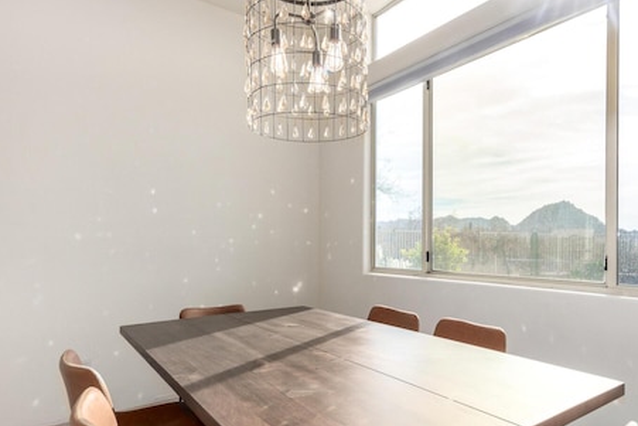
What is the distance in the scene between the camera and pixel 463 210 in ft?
9.55

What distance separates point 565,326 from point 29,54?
147 inches

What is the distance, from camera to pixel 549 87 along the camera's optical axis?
235 cm

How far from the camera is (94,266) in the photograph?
10.5 ft

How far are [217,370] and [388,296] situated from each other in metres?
2.08

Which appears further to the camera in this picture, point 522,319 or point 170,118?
point 170,118

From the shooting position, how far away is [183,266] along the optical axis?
3.53 metres

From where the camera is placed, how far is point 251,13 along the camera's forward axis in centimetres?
193

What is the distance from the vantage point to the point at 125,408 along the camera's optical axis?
3256 millimetres

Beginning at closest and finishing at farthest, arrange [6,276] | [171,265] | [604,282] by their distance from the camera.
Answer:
[604,282]
[6,276]
[171,265]

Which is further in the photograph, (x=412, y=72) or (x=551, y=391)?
(x=412, y=72)

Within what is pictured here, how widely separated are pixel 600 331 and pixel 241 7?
3636 millimetres

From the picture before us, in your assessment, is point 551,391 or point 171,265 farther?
point 171,265

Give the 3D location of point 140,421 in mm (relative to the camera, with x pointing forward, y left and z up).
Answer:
(1862, 760, -901)

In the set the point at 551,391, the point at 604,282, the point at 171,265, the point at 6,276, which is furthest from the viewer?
the point at 171,265

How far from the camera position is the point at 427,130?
10.6 ft

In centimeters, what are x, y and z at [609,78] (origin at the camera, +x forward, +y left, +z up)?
(205, -149, 69)

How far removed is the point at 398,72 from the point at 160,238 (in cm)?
226

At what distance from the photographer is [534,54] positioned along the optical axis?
245cm

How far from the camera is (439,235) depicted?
311 centimetres

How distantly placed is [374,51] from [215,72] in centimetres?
140

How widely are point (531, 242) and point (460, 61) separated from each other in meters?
1.30

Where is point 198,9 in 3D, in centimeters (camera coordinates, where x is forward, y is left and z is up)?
(372, 98, 169)
